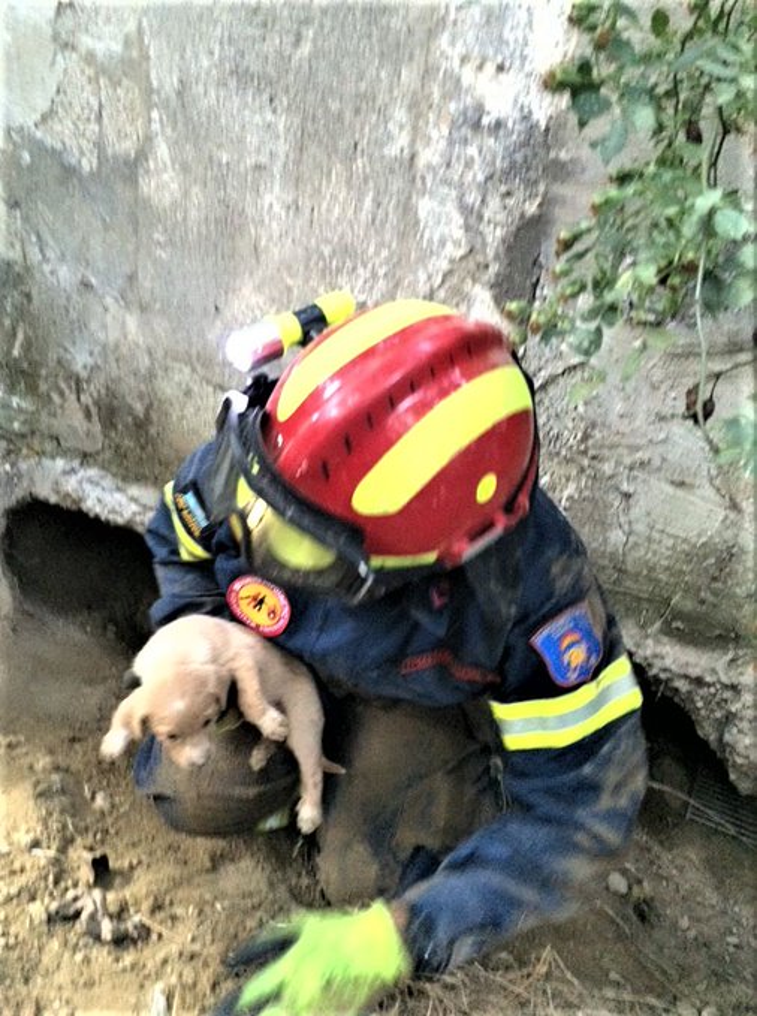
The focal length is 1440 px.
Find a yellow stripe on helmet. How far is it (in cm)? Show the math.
Pixel: (440, 440)
Edges: (355, 510), (521, 373)
Size in pixels = √((521 − 355)² + (510 − 373)²) = 215 px
Actual size ≈ 17.5 cm
Distance = focal length × actual size ÷ size in pixels = 1440 × 17.5 ÷ 215 = 117.2 cm
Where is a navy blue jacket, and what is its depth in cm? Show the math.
Pixel: (457, 660)
Edges: (201, 449), (623, 844)
Size in pixels = √((623 − 201)² + (844 − 449)²) = 578 px
Actual size ≈ 53.9 cm
Distance = focal length × actual size ÷ size in pixels = 1440 × 53.9 ÷ 578 = 134.3 cm
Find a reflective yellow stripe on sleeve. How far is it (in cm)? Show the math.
Pixel: (569, 711)
Edges: (501, 736), (638, 686)
Size in pixels = √((638 − 501)² + (736 − 686)²) = 146 px
Actual size ≈ 13.5 cm
Distance = focal length × actual size ÷ size in pixels = 1440 × 13.5 ÷ 146 = 133.2 cm
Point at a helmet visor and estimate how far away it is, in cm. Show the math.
Pixel: (280, 516)
Edges: (216, 434), (350, 600)
Size in pixels = √((350 − 216)² + (600 − 434)²) = 213 px
Actual size ≈ 17.9 cm
Distance = focal length × actual size ÷ size in pixels = 1440 × 17.9 ÷ 213 = 121.0 cm
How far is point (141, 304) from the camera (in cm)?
174.5
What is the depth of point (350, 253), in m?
1.527
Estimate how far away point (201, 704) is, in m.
1.377
